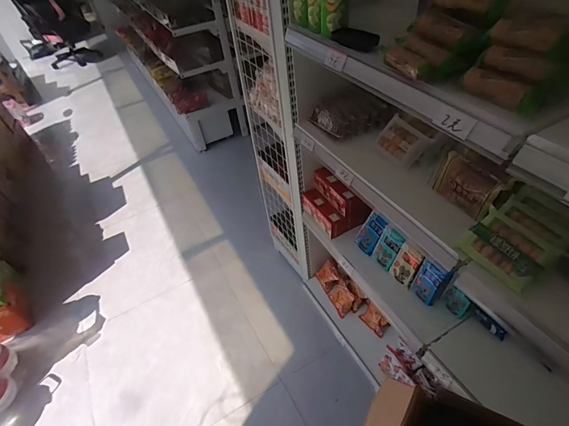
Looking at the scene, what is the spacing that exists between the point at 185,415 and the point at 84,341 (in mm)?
681

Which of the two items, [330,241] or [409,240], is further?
[330,241]

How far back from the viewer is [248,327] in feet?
5.781

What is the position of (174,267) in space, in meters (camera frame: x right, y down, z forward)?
(-0.659, 0.338, 2.044)

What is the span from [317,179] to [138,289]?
1.279 metres

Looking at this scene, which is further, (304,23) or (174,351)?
(174,351)

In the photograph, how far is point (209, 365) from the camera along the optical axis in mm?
1653

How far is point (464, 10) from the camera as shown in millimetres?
609

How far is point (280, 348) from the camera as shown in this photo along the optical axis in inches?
65.52

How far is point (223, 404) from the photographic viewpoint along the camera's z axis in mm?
1508

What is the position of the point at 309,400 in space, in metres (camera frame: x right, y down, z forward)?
(0.117, 0.857, 1.486)

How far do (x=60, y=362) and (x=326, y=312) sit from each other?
1.339 m

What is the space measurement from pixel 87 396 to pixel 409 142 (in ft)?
5.952

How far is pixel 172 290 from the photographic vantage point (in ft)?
6.341

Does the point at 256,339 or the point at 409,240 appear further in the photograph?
the point at 256,339

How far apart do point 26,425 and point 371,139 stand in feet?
6.265

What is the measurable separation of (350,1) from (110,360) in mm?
1868

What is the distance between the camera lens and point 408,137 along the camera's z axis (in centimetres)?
91.9

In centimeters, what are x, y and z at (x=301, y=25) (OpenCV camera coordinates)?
(4.7, -50.2, 91.7)

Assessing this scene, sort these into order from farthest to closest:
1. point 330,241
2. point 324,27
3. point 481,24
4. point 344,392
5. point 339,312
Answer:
point 339,312 → point 344,392 → point 330,241 → point 324,27 → point 481,24

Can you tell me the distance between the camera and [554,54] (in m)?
0.483

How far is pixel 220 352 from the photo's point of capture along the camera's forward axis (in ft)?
5.555

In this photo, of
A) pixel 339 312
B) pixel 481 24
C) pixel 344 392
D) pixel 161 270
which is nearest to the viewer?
pixel 481 24
